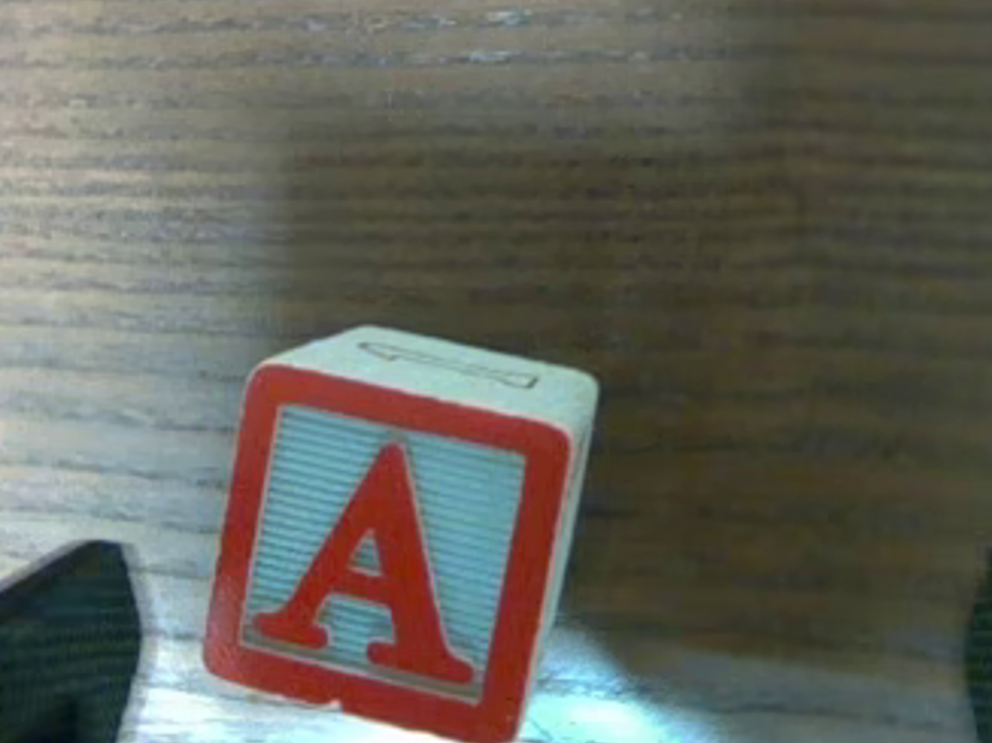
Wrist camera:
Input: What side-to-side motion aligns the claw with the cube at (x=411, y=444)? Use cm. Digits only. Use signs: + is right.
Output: -1.1
